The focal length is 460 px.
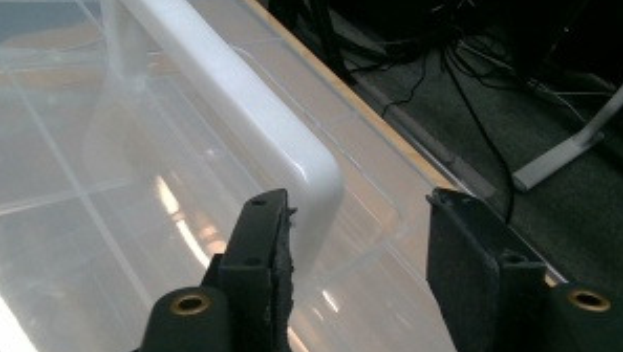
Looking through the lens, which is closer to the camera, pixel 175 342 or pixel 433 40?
pixel 175 342

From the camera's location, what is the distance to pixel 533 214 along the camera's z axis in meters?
1.33

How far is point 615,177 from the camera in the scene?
1493mm

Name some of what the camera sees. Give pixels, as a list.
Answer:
- white carrying handle (223, 76)

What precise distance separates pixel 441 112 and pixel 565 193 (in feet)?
1.55

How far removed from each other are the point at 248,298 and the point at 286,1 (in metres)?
1.50

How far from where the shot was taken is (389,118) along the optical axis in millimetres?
1501

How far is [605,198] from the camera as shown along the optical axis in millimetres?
1426

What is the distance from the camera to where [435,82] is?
1.65 metres

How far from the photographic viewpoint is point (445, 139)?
4.859ft

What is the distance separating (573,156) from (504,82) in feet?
1.30

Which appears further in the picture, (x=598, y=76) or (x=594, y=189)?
(x=598, y=76)

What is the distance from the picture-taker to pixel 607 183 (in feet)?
4.82

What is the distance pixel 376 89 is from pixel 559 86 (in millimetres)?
757

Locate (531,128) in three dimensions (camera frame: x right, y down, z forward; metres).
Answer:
(0.768, -0.164, 1.572)

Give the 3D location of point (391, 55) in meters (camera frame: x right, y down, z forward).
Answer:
(0.292, -0.439, 1.672)

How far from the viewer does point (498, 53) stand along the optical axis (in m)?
1.84

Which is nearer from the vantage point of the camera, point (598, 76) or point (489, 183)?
point (489, 183)
